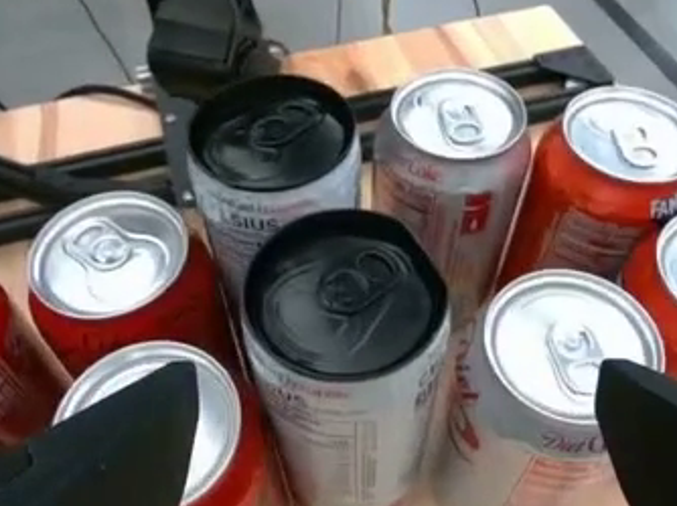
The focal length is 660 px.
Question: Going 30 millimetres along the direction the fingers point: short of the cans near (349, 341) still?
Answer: yes

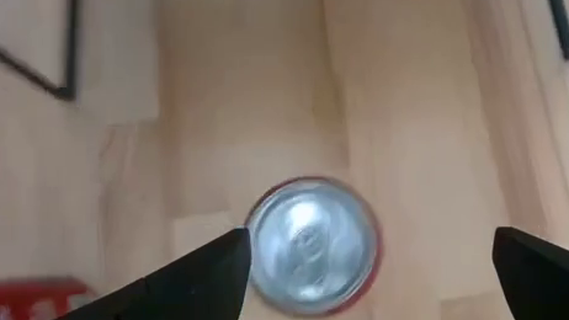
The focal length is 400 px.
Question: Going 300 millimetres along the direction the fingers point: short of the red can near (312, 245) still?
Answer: no

